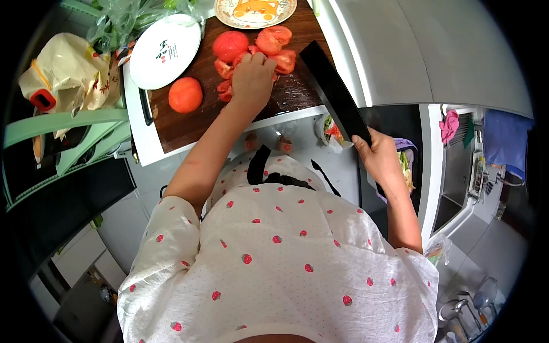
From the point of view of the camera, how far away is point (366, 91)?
1.083 feet

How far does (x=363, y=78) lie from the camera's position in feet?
1.056

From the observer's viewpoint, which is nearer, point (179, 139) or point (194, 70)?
point (194, 70)

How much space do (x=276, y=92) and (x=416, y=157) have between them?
2.041ft

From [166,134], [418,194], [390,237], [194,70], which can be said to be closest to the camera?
[390,237]

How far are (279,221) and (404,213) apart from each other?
0.680ft

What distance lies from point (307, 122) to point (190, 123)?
0.928 meters

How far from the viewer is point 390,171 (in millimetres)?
217

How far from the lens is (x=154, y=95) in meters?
0.320

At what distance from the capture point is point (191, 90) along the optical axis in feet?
0.957

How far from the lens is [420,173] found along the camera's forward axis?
52.3cm

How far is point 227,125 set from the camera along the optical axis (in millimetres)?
258

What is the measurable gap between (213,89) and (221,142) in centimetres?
15.8

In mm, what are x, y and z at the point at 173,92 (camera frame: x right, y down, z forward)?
(-193, -153, 282)

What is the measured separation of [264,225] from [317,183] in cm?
21.9

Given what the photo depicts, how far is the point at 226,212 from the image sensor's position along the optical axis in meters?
0.193

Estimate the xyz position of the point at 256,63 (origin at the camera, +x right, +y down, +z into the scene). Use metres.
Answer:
(-0.024, -0.180, 0.259)

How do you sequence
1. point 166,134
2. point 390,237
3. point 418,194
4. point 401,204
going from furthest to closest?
point 418,194, point 166,134, point 390,237, point 401,204

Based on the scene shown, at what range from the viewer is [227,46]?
26.6 centimetres

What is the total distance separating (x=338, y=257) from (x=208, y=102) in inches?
14.36

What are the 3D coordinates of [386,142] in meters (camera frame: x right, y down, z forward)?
(0.170, -0.040, 0.219)

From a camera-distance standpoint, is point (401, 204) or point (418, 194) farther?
point (418, 194)

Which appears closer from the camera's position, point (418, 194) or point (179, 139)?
point (179, 139)
